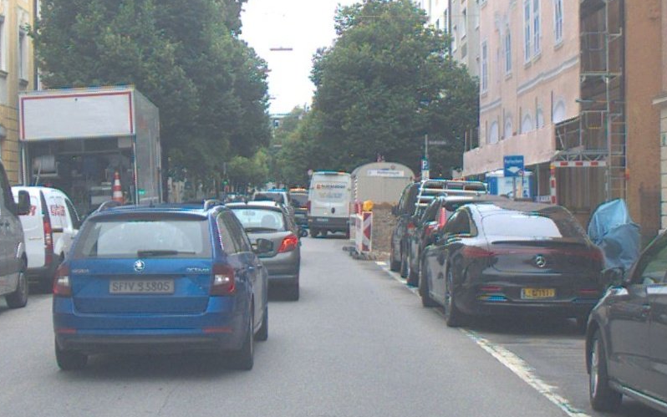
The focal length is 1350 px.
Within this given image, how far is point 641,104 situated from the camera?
121ft

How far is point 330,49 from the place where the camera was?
65.4 metres

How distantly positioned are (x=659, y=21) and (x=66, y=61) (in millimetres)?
20273

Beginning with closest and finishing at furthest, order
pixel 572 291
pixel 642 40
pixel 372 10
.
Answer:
pixel 572 291, pixel 642 40, pixel 372 10

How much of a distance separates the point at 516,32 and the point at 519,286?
32.1 metres

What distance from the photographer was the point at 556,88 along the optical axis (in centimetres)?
4031

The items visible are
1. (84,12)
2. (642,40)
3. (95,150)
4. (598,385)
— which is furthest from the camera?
(84,12)

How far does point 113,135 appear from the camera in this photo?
29055 millimetres

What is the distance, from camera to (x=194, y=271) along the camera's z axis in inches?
431

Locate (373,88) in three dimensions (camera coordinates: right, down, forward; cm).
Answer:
(180, -521, 6178)

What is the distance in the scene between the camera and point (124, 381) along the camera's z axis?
1120cm

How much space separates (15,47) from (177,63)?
6.20 m

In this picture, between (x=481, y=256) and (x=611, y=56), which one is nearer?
(x=481, y=256)

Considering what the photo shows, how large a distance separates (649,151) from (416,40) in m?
27.4

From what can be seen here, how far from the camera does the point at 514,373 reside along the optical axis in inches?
480

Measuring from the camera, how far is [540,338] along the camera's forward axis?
15.6m

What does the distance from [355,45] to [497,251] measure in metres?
47.1

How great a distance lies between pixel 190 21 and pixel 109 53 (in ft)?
12.3

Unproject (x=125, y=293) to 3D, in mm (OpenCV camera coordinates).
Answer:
(-1694, 664, 10925)

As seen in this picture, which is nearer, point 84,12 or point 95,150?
point 95,150

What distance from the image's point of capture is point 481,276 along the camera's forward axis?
1614 centimetres

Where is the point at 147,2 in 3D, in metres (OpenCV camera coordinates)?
(-6.37, -6.71, 45.86)

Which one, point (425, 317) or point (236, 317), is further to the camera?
point (425, 317)
